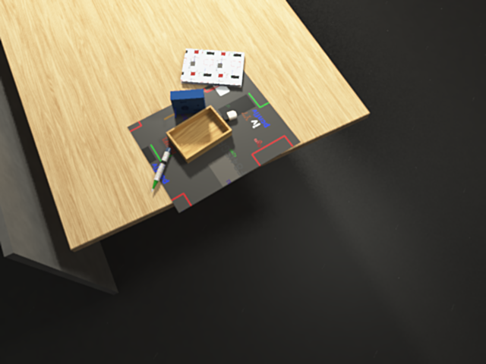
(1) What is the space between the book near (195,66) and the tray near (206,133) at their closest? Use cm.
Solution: 9.4
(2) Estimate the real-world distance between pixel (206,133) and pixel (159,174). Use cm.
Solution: 18.7
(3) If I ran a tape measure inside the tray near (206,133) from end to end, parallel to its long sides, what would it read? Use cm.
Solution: 14.8
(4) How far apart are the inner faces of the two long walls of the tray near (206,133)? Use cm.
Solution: 9.7
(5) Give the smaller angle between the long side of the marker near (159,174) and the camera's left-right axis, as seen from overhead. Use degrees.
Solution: 75
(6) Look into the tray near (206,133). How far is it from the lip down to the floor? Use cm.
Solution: 2.4
